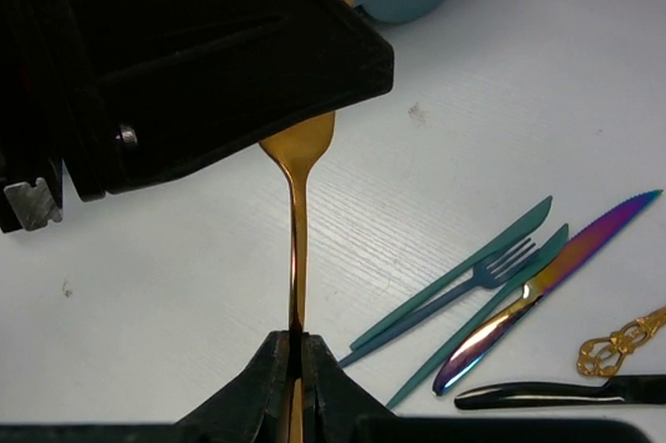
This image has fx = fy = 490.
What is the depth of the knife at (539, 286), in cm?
35.2
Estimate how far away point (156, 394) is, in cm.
40.3
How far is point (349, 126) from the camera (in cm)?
43.2
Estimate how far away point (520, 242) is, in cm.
36.2
